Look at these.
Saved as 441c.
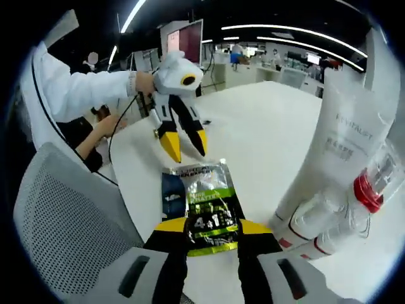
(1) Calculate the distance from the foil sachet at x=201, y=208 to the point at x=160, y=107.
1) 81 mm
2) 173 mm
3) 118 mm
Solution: 2
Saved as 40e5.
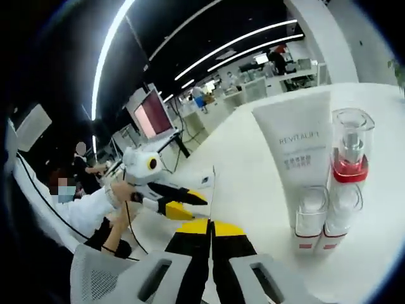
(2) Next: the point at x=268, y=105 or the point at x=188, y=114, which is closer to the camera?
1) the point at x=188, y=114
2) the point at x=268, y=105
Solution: 2
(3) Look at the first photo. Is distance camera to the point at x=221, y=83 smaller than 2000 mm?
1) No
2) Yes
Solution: 1
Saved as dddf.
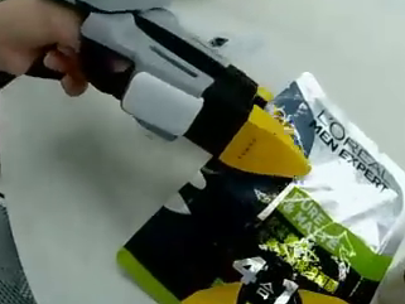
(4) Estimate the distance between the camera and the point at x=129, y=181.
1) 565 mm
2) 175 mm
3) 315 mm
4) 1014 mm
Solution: 2
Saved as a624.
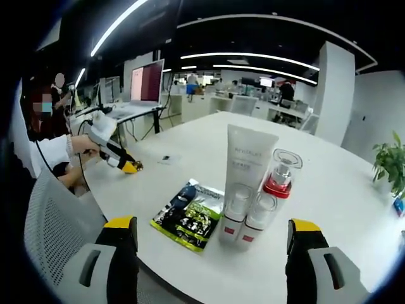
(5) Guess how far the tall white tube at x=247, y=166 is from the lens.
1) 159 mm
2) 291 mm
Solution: 1
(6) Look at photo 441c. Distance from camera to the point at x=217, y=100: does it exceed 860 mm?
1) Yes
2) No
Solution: 2
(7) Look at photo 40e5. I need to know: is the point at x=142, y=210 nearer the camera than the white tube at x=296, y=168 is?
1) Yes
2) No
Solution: 2
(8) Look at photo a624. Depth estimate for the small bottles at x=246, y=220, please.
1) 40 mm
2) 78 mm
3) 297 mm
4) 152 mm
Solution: 4
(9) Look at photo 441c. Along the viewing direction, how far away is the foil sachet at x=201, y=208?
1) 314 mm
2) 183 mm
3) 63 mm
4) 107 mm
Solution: 2
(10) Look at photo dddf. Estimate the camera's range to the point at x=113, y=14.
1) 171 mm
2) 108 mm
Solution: 2
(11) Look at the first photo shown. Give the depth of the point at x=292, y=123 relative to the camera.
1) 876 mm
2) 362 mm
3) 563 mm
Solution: 2
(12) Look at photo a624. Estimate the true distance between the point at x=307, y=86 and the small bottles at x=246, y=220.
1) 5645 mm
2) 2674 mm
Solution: 1
